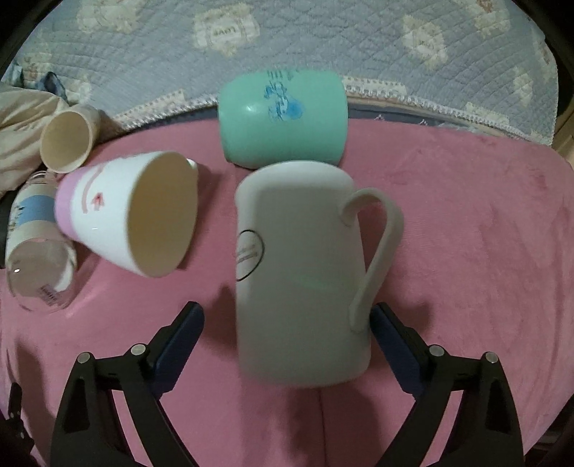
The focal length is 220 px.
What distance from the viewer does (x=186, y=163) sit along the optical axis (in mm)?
130

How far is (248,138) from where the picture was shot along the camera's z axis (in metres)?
0.138

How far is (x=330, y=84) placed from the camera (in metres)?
0.125

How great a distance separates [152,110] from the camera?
0.212m

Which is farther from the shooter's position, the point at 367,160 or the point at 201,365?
the point at 367,160

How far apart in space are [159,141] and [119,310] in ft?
0.614

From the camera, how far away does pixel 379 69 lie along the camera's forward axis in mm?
215

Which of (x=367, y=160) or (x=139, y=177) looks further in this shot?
(x=367, y=160)

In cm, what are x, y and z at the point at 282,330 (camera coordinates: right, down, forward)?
(-0.2, 3.8, 9.0)

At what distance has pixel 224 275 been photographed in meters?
0.152

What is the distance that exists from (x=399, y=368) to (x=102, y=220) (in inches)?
6.24

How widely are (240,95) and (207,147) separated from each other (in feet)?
0.280

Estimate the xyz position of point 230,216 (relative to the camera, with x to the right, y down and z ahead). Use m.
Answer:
(-0.044, -0.020, 0.169)

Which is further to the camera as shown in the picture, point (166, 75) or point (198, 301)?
point (166, 75)

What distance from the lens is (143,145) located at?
0.669 ft

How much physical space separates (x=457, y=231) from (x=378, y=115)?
181mm

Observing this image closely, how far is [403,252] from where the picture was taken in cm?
15.2

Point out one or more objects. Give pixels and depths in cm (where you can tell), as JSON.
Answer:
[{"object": "pink-and-white cup", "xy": [132, 212], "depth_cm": 8.7}, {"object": "beige cup", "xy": [68, 140]}, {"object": "grey quilt", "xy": [287, 36]}, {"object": "green cup", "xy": [283, 118], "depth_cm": 12.8}, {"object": "pink blanket", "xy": [466, 233], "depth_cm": 15.5}, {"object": "tall white mug", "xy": [297, 273], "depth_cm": 9.7}]
